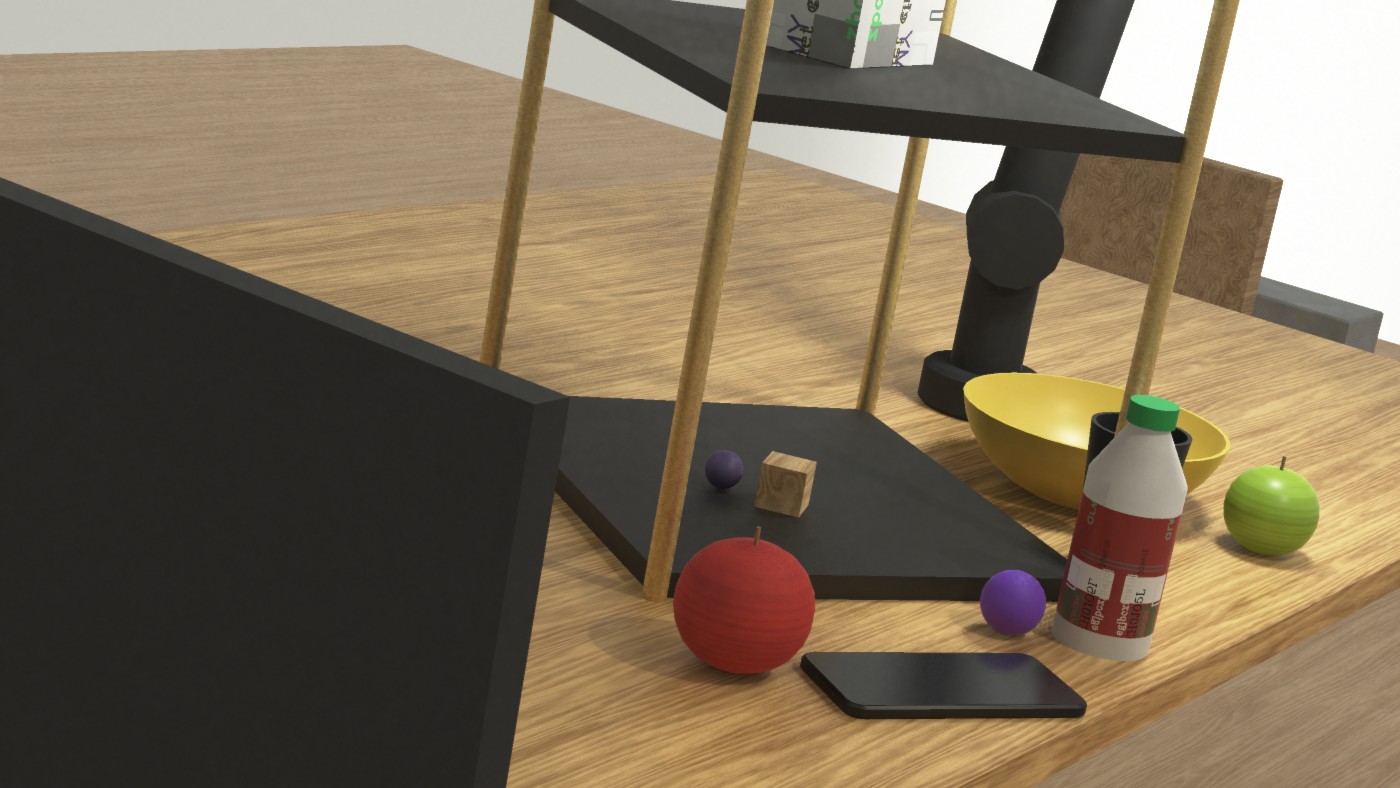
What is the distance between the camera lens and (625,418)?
175.4 cm

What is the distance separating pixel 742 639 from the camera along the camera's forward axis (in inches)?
52.99

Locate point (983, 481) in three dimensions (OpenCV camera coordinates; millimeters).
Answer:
(206, 64, 1812)

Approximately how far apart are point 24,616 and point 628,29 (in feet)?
2.094

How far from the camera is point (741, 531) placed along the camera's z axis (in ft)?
5.131

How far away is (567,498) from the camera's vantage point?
1.605 metres

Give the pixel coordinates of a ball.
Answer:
[1013, 602]

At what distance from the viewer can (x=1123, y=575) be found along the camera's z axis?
1488 millimetres

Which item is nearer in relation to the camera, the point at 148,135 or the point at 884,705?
the point at 884,705

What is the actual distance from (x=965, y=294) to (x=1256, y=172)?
2272mm

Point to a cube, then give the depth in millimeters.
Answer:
(785, 484), 1607 millimeters

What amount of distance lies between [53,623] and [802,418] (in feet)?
2.847

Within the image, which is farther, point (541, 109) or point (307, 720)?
point (541, 109)

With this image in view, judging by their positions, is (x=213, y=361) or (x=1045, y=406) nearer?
(x=213, y=361)

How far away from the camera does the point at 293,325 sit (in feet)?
3.063

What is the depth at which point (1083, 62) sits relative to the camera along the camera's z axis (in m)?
1.894

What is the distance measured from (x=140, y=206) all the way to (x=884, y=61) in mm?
3881

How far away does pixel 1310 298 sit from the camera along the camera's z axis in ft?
15.529

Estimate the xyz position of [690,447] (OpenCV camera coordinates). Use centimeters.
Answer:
(-0.5, 3.1, 144.0)
